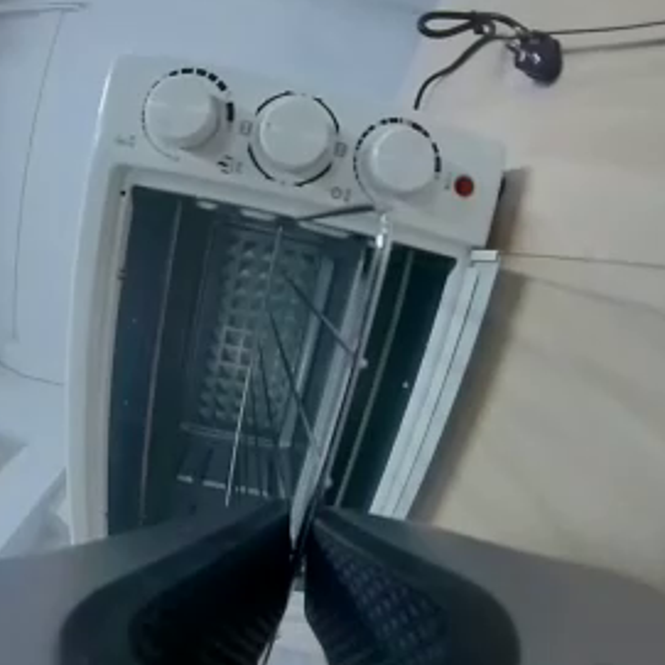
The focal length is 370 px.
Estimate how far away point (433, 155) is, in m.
0.190
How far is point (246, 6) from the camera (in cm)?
129.3
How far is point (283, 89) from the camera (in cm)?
19.2
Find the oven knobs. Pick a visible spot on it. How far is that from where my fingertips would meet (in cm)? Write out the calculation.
Where the fingertips would meet: pixel (272, 493), depth ≈ 10.7 cm
Oven knobs: pixel (298, 138), depth ≈ 18.2 cm
Ahead = object depth - fingertip depth = 18.2 - 10.7 = 7.5 cm
Right of the fingertips ≈ 0.8 cm
Down from the fingertips ≈ -14.8 cm
Straight-line distance = sqrt(ahead^2 + right^2 + down^2) = sqrt(7.5^2 + 0.8^2 + (-14.8)^2) = 16.6 cm
